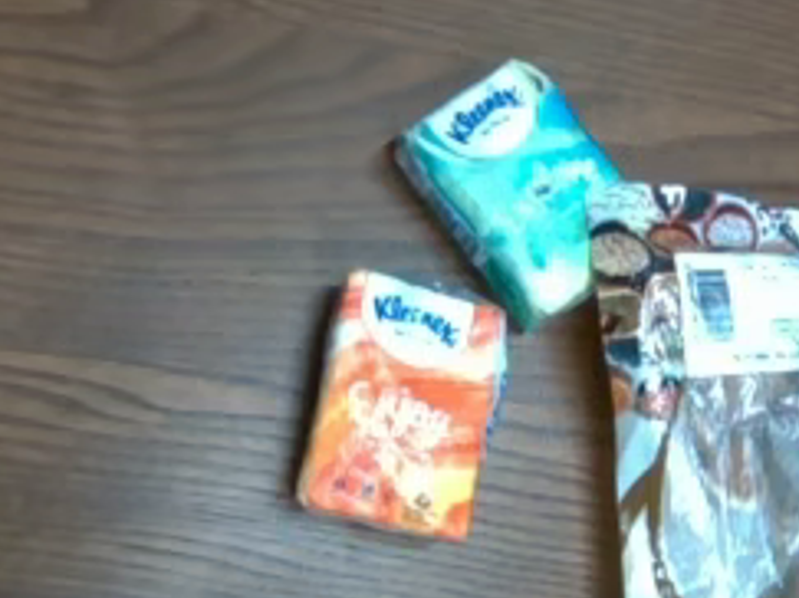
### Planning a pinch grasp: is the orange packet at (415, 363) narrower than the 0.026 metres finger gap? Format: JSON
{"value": false}

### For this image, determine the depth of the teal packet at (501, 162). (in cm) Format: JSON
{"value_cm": 34}

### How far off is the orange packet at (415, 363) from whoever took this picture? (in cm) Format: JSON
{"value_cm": 32}

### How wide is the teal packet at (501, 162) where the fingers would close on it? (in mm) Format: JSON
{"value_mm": 55}

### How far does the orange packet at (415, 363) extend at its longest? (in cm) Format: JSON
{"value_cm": 7}

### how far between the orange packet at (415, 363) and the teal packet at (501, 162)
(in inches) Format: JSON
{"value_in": 3}

